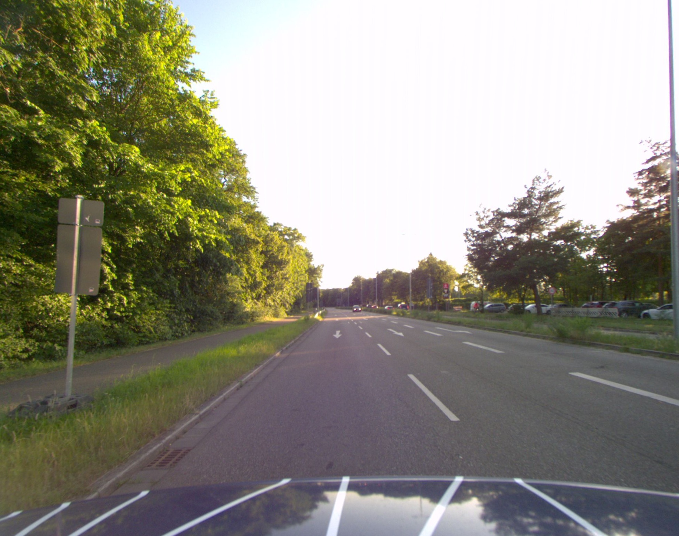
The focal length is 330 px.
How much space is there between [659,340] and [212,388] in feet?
36.8

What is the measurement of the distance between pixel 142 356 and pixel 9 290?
11.7ft

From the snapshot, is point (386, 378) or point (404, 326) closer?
point (386, 378)

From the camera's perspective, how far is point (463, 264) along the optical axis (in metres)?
51.7

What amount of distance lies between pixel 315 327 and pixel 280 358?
1469cm

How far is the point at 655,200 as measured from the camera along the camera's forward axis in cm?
4373

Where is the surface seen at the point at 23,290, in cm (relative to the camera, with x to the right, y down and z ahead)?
(-782, 61, 847)

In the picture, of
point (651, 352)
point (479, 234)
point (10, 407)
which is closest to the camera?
point (10, 407)

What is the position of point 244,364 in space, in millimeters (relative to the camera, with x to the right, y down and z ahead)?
(-2362, 2418, 8147)

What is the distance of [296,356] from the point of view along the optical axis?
1116 centimetres

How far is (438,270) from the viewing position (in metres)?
75.7

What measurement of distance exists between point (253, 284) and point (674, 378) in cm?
2500

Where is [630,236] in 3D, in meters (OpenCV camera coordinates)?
(38.40, -4.05, 44.07)

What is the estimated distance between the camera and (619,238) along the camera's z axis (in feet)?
143

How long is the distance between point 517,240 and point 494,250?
2.61 meters

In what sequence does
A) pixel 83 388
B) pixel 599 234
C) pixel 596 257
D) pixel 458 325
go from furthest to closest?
1. pixel 599 234
2. pixel 596 257
3. pixel 458 325
4. pixel 83 388

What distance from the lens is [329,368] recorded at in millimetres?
8777

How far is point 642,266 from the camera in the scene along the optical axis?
3924 centimetres

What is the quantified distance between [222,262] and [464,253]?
104ft

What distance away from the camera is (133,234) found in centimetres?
1064

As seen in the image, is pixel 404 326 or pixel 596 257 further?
pixel 596 257

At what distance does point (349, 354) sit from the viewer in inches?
434

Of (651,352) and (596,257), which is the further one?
(596,257)
